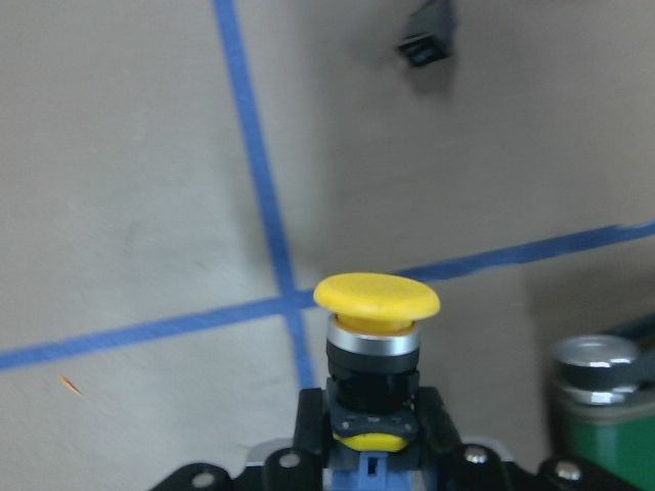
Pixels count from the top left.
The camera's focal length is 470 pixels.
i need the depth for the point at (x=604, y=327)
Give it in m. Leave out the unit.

0.256

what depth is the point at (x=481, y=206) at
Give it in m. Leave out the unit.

0.242

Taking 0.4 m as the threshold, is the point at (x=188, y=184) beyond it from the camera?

No.

